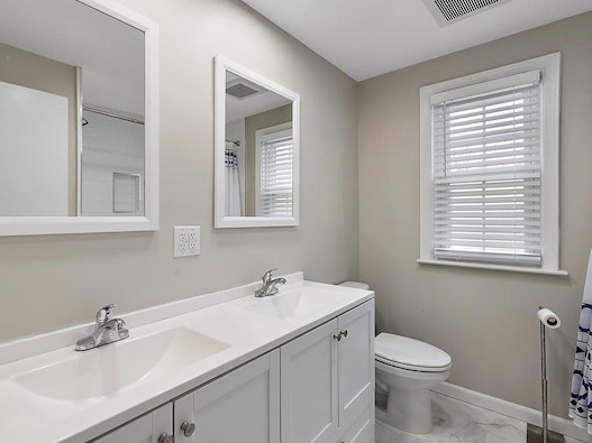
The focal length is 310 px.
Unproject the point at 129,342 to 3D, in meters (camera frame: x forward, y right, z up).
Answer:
(1.05, -0.57, -0.42)

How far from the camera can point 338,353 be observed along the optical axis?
144 cm

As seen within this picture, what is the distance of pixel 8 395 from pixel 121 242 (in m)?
0.54

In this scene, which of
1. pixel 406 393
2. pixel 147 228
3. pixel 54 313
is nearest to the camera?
pixel 54 313

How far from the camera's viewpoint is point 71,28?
1048mm

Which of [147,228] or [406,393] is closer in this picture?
[147,228]

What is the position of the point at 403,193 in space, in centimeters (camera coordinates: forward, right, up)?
(244, 84, 22)

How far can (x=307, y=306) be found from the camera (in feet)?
5.77

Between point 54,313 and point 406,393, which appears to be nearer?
point 54,313

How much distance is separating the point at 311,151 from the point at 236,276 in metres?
1.03

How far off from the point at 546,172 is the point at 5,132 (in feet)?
8.55

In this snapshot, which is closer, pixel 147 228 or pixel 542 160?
pixel 147 228

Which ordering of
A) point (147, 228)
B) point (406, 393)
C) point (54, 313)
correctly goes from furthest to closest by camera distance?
point (406, 393)
point (147, 228)
point (54, 313)

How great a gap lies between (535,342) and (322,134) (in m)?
1.93

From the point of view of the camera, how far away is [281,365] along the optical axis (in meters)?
1.10

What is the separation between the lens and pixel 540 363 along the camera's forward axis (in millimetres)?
1942

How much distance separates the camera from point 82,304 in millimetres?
1058

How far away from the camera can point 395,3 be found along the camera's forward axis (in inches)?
67.0

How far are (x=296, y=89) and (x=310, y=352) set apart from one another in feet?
5.18

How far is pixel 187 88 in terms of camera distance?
1371 mm

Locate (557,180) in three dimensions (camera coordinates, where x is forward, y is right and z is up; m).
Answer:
(1.87, 1.56, 0.25)

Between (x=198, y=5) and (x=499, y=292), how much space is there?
2.42 metres

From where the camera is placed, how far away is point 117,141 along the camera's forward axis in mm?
1163
